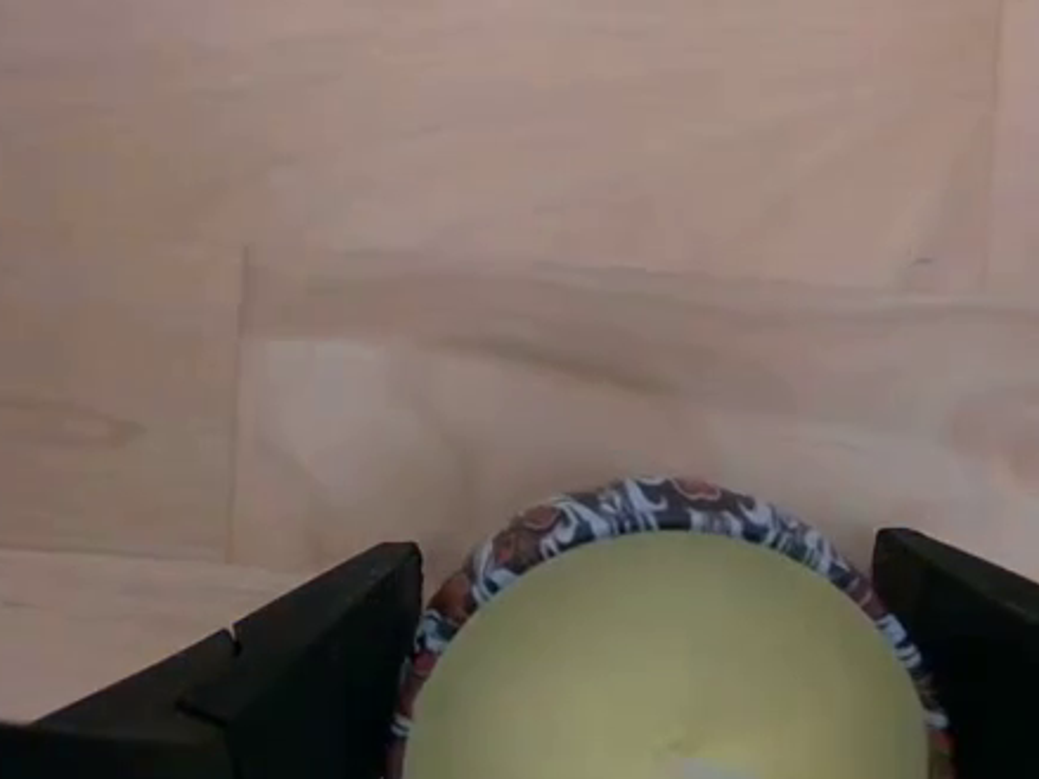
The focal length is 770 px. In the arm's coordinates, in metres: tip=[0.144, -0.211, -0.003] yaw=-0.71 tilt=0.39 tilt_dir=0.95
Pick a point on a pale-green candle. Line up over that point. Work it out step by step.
Pale-green candle: at (668, 697)
Spot straight below the gripper: (646, 558)
Offset right in the picture: about 0.001 m
Offset up in the picture: about -0.010 m
Picture right, in the arm's axes = (cos(yaw), sin(yaw)) = (cos(-0.71), sin(-0.71)) = (0.758, -0.652)
Picture up, in the arm's axes = (-sin(yaw), cos(yaw)) = (0.652, 0.758)
Move = offset right * picture right + offset up * picture up = 0.001 * (0.758, -0.652) + (-0.010) * (0.652, 0.758) = (-0.006, -0.008) m
New position = tip + move = (0.144, -0.211) + (-0.006, -0.008) = (0.138, -0.219) m
Distance to move = sqrt((-0.006)^2 + (-0.008)^2) = 0.010 m
Lined up already (within 0.02 m)? 0.010 < 0.02, so yes
